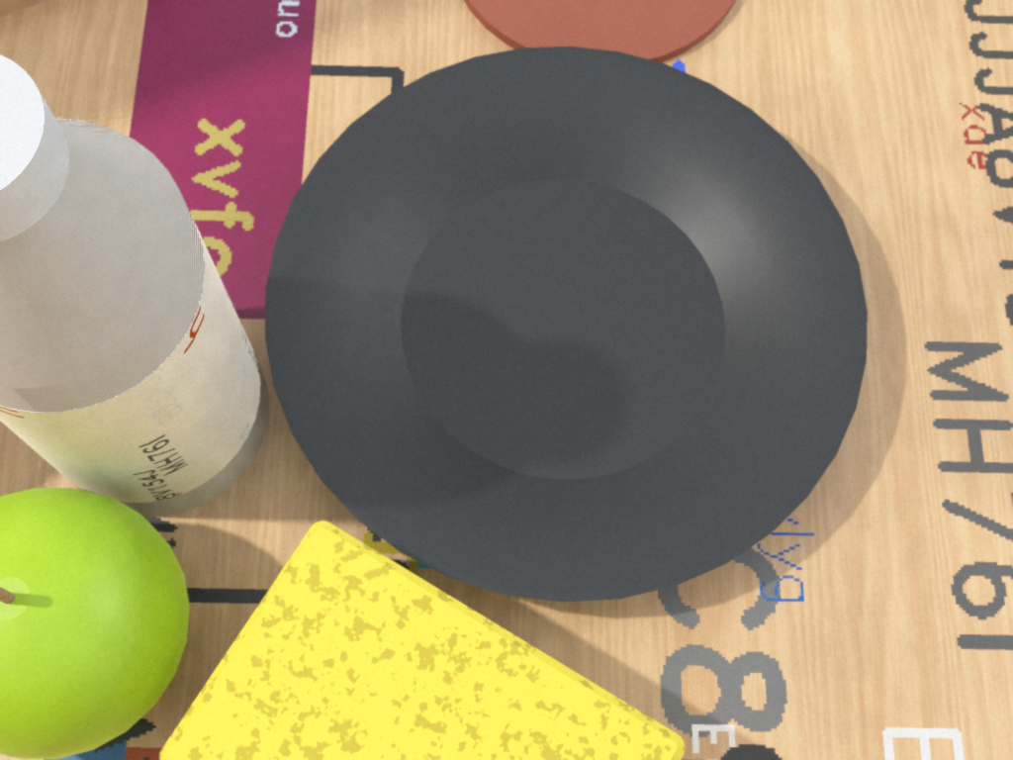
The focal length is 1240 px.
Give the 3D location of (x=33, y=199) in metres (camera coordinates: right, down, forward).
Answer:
(-0.077, -0.030, 0.202)

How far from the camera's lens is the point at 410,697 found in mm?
268

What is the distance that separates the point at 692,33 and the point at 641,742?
213mm

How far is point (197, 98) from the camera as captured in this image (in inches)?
14.39

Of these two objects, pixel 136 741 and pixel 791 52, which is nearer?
pixel 136 741

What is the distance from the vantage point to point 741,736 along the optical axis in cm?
30.6

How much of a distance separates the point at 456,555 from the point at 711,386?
8.5 centimetres

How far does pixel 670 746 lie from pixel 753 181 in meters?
0.159

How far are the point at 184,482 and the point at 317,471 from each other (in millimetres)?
32

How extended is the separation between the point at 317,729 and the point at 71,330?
101 millimetres

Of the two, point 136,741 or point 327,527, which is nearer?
point 327,527

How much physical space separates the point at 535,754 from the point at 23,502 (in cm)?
12.5

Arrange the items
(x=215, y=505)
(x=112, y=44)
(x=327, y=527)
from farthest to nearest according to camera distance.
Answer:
(x=112, y=44)
(x=215, y=505)
(x=327, y=527)

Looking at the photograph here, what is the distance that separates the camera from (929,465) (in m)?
0.331

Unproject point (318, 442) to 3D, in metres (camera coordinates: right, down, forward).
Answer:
(-0.047, 0.016, 0.311)

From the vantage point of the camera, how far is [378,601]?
0.275m

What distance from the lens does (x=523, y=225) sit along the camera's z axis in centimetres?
34.9

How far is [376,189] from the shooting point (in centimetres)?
34.2

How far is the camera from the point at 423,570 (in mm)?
318

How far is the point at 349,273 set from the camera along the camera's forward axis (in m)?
0.334

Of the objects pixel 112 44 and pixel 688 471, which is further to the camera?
pixel 112 44

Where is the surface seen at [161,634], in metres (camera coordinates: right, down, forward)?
(-0.076, 0.056, 0.273)

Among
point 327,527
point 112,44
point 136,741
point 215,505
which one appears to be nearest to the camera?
point 327,527
